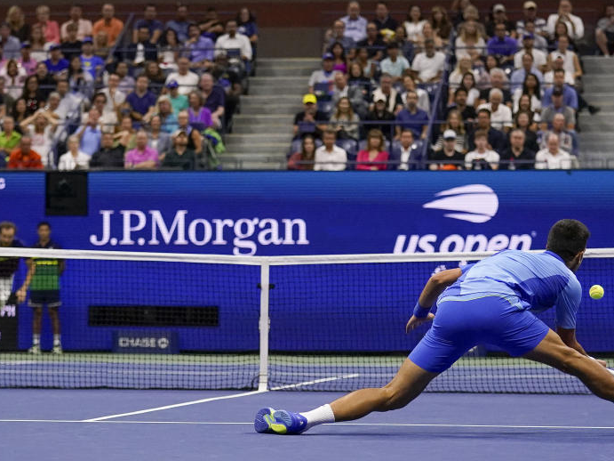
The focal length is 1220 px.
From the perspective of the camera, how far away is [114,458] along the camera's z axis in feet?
24.9

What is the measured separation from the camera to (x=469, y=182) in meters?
16.3

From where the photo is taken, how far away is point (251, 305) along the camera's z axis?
54.4ft

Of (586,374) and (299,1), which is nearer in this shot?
(586,374)

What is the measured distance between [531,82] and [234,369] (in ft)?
21.9

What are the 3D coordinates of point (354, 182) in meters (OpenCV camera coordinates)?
(0.64, -0.65, 16.60)

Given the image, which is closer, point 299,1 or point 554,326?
point 554,326

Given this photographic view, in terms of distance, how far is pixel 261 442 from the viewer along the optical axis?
8.24 m

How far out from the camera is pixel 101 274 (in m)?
17.0

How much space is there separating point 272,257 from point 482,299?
5.54 m

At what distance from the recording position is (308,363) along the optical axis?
15825 mm

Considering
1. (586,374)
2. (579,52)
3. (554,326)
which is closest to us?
(586,374)

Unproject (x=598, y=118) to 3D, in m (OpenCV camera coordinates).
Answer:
(4.67, -1.79, 19.51)

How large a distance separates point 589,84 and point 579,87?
44.9 inches

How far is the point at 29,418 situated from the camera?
990 cm

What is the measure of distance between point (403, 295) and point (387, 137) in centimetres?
285

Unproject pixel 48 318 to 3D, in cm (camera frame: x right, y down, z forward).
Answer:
(-357, 121, 1700)

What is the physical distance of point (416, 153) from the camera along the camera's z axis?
1731 cm

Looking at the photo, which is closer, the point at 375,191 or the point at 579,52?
the point at 375,191

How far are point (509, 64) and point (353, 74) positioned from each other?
8.30 ft

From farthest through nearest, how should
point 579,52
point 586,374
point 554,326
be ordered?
1. point 579,52
2. point 554,326
3. point 586,374

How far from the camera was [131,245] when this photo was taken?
669 inches

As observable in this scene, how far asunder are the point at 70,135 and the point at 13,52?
4181 millimetres
